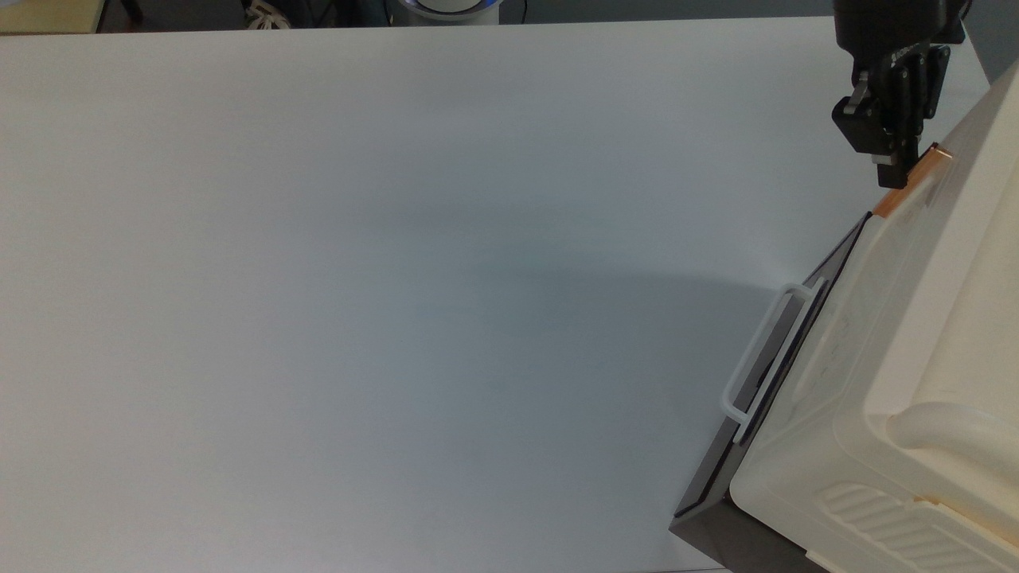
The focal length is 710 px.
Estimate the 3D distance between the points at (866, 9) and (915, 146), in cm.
13.9
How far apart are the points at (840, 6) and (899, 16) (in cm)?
4.4
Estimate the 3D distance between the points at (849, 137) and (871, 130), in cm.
2.5
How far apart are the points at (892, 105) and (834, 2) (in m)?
0.092
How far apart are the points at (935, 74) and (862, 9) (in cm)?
11.5
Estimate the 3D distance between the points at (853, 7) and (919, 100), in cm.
10.4
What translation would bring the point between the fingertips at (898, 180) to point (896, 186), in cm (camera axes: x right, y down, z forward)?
-0.8, 0.7, -1.1
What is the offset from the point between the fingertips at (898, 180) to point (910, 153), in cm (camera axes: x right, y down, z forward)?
0.3, -2.0, -1.2
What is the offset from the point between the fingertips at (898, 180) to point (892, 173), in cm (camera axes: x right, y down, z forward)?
-1.7, -0.2, -2.2
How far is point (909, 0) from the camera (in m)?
0.501
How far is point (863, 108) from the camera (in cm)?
53.0
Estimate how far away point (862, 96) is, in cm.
53.9
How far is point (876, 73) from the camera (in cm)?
53.3
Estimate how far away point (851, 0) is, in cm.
52.0
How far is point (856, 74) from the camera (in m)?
0.544
